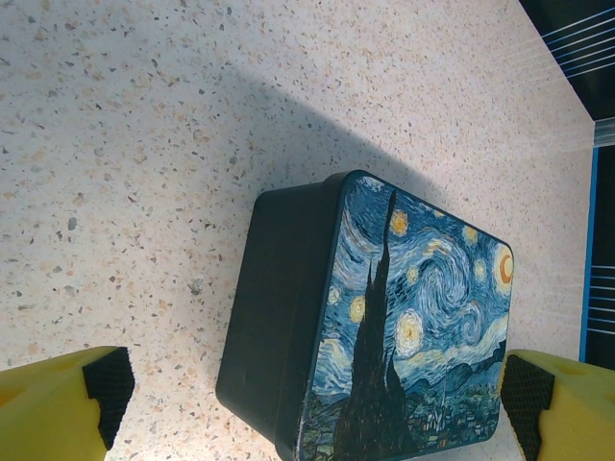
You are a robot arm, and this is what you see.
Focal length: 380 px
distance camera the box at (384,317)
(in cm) 17.3 centimeters
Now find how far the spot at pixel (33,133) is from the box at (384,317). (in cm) 17.0 centimeters
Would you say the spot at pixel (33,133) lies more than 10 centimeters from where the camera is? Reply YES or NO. YES
